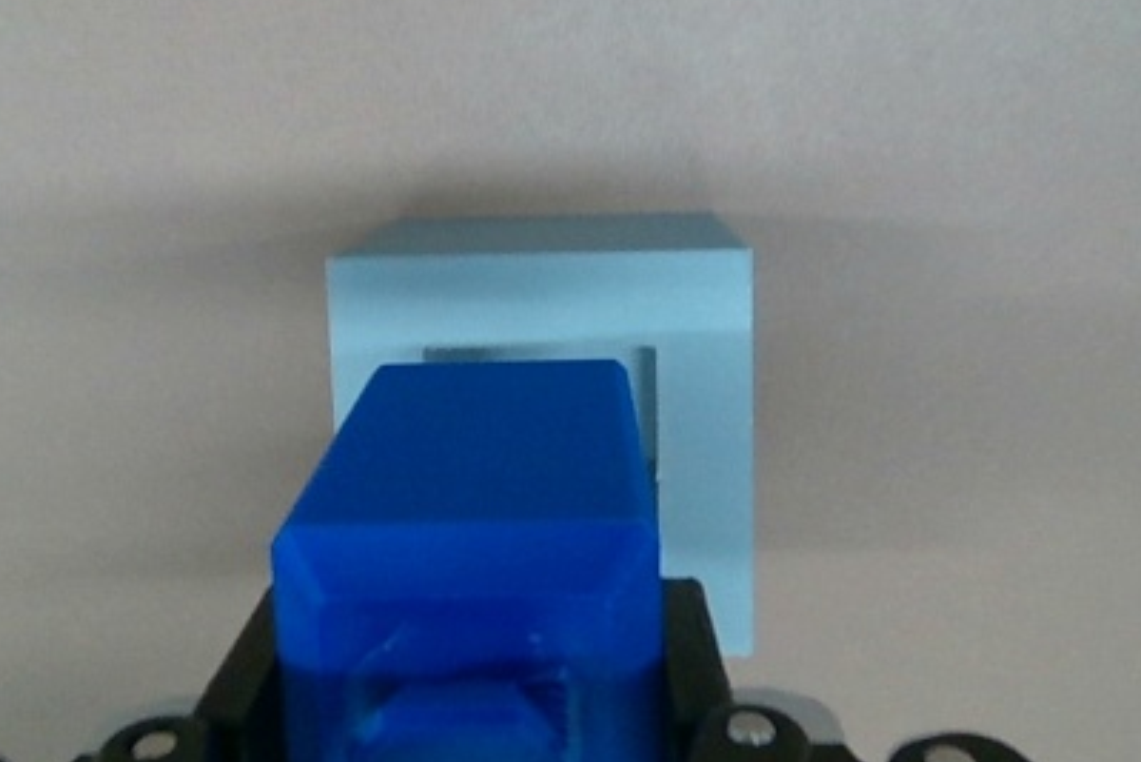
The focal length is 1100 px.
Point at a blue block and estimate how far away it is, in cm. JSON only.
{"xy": [469, 583], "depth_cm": 13.0}
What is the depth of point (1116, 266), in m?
0.308
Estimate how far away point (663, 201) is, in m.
0.310
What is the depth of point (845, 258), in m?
0.310
